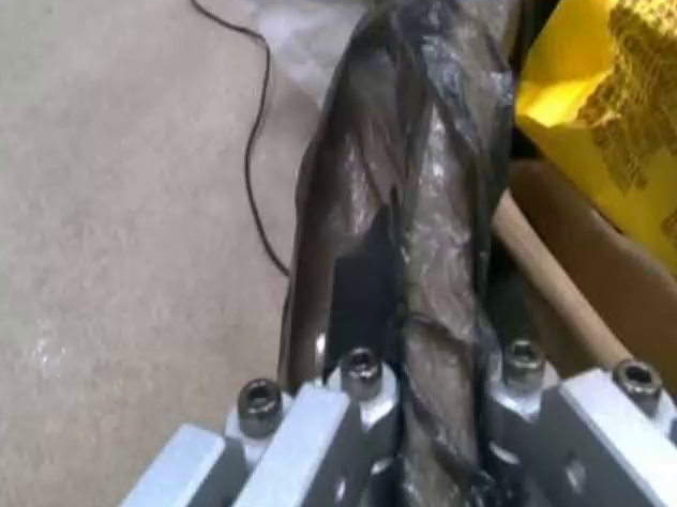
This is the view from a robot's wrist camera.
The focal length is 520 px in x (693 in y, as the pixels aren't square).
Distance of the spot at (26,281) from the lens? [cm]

75.5

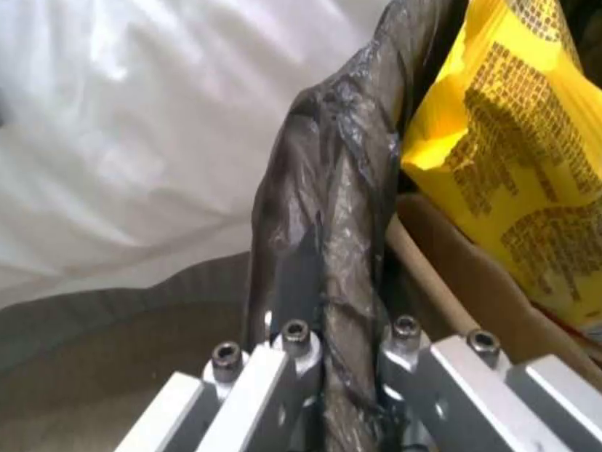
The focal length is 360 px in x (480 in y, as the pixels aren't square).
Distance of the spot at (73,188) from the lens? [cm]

30.5

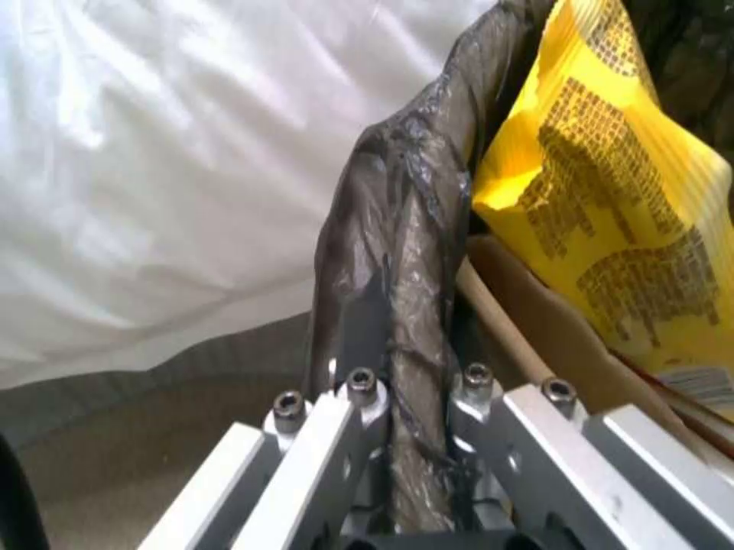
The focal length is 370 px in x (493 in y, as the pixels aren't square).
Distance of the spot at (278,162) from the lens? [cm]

26.5

